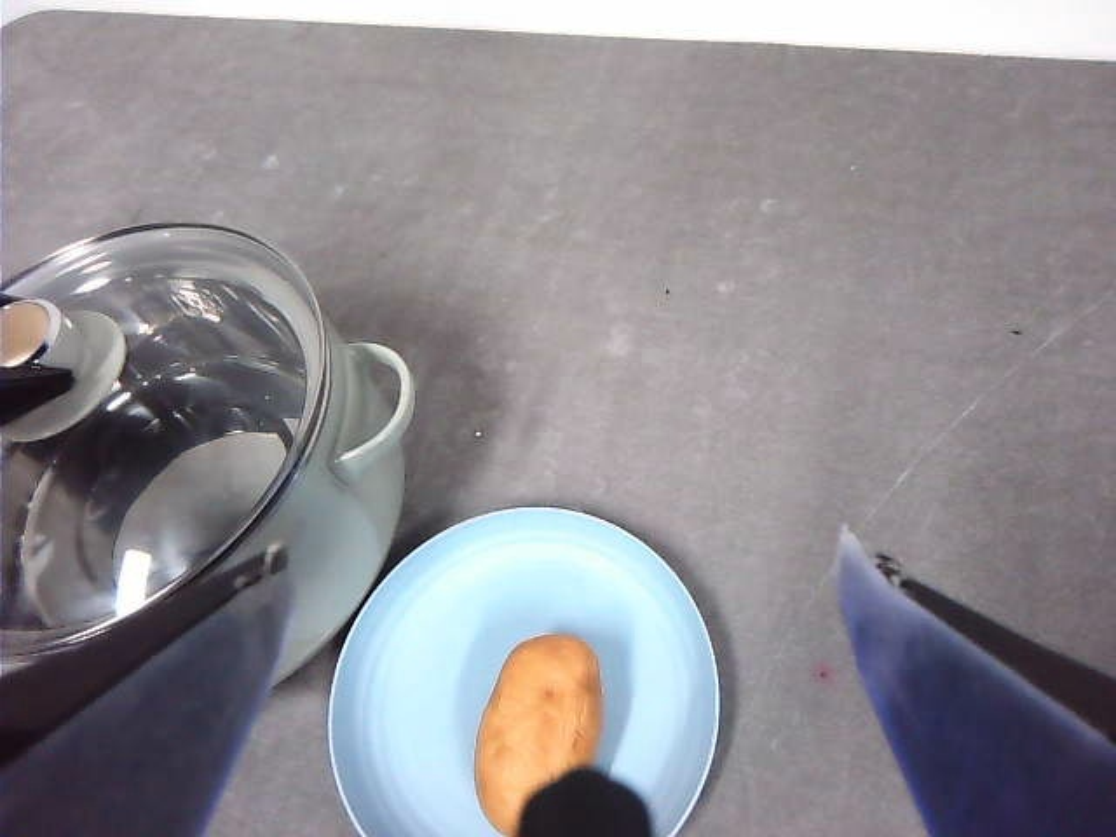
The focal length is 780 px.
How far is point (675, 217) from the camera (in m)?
0.591
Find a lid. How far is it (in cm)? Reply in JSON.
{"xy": [136, 475], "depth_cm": 49.9}
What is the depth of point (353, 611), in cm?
42.5
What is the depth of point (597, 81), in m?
0.686
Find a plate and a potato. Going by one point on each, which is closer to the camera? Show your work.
Plate: at (510, 576), depth ≈ 45.0 cm
Potato: at (541, 724), depth ≈ 36.0 cm
Comparison: 36.0 < 45.0
Closer: potato
